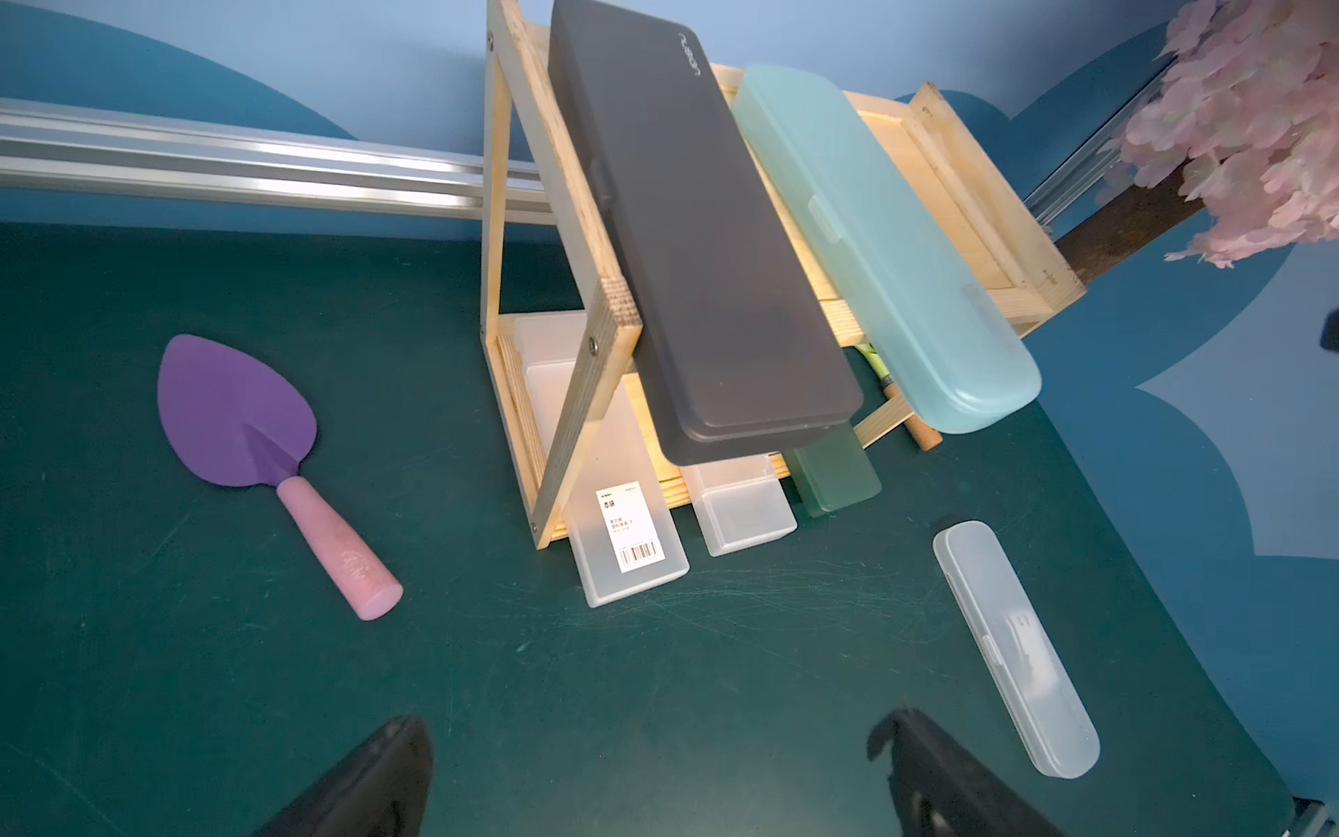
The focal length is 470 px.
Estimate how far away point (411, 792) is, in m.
0.09
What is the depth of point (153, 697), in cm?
23.8
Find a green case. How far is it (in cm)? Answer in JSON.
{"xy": [830, 466], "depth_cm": 39.3}
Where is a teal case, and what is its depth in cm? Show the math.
Position in the image: (946, 341)
Endpoints: (760, 65), (997, 420)
Apparent size = √((997 - 760)² + (420 - 65)²) = 427 px
Real size ≈ 19.5 cm
Distance = focal length · real size / apparent size = 470 · 19.5 / 427 = 21.5 cm
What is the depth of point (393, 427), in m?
0.33
